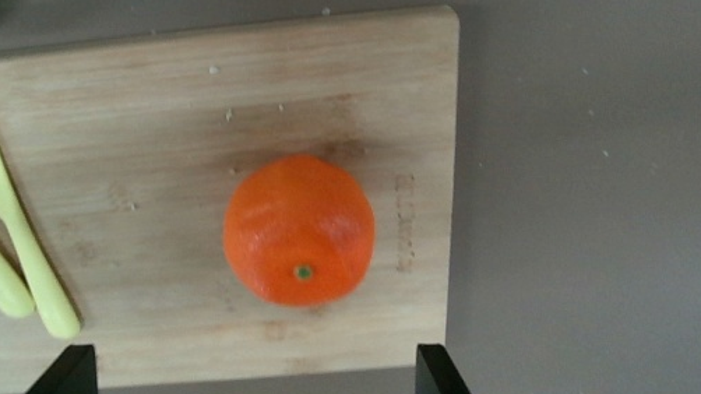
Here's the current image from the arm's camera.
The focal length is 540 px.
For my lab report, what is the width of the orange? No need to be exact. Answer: 70 millimeters
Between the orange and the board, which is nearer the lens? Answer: the orange
